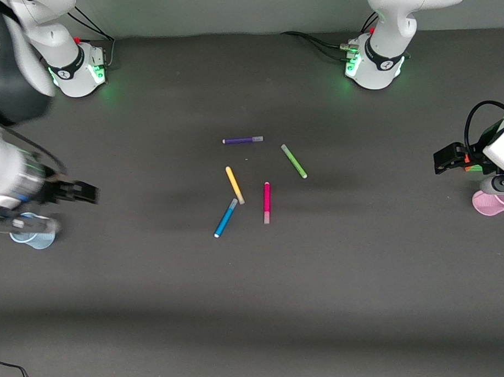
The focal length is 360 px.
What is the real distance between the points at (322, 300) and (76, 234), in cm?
74.5
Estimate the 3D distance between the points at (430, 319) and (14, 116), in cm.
106.8
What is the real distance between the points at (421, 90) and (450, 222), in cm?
47.0
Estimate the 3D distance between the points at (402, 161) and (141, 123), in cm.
85.9
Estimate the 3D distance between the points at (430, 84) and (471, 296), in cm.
70.1
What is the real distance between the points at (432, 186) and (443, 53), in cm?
52.8
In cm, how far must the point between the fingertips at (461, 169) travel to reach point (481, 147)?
12.3
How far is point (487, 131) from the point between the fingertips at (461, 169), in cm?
13.2
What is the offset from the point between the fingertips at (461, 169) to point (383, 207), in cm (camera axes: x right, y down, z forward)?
2.9, 8.6, 38.6
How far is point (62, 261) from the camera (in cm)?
105.9
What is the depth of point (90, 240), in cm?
108.0
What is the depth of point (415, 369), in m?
0.927
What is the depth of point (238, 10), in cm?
125.2
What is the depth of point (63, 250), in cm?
107.1
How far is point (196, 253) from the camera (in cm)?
105.5
